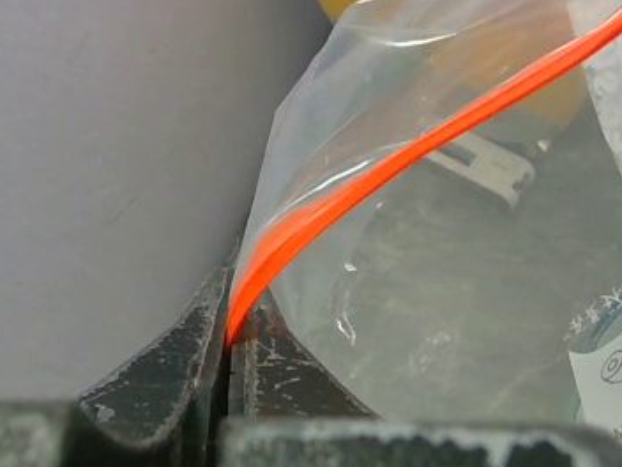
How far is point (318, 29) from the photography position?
678mm

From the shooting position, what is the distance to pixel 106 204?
1.568 ft

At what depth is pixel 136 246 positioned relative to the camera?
0.519 meters

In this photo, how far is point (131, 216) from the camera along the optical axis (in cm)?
50.5

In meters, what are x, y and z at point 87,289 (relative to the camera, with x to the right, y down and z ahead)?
(-0.159, 0.039, 0.484)

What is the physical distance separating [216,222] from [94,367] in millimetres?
164

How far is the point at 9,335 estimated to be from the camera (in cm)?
43.2

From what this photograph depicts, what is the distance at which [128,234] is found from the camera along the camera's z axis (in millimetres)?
507

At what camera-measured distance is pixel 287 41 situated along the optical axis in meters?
0.633

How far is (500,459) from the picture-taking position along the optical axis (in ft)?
0.083

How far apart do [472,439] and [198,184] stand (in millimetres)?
556

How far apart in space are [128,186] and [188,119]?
77 millimetres

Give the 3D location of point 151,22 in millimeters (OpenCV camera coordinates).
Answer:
(-111, -146, 466)

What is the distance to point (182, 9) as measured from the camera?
1.617ft

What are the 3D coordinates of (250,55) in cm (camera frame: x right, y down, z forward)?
(-5.3, -15.2, 58.6)
